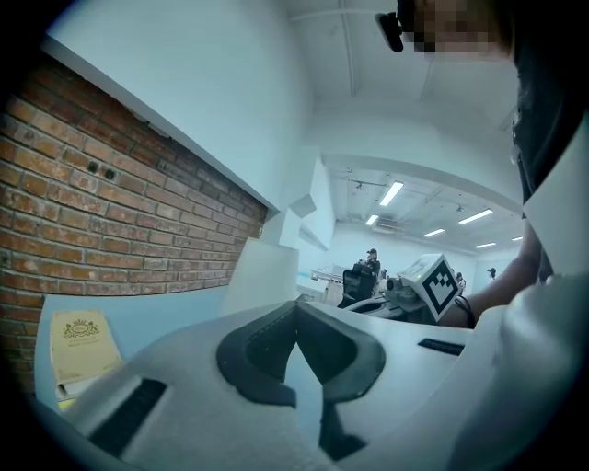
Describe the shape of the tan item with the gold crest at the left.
It is rectangular.

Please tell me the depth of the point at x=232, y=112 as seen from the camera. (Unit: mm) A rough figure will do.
512

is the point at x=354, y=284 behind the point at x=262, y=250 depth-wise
yes

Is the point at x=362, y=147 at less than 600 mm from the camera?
no

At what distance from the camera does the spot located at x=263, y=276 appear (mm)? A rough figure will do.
251

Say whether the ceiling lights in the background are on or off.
The ceiling lights are on.

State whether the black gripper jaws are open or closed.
The gripper looks closed, with the tips of its jaws meeting.

